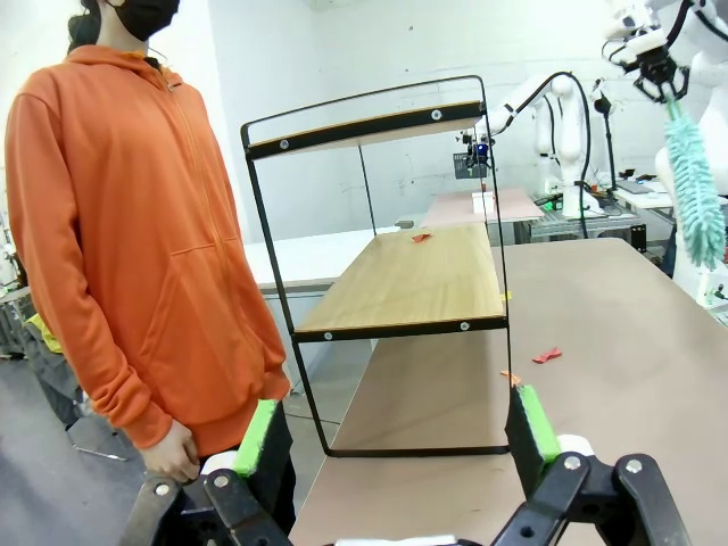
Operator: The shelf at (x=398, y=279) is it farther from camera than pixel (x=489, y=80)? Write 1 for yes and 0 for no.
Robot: 0
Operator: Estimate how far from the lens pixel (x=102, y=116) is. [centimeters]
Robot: 46.0
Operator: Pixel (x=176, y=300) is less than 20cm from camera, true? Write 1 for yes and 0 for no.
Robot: 0
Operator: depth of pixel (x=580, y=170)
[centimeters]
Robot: 175.3
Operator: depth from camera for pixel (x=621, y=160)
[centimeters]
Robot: 303.5
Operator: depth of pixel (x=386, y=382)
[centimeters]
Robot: 56.8
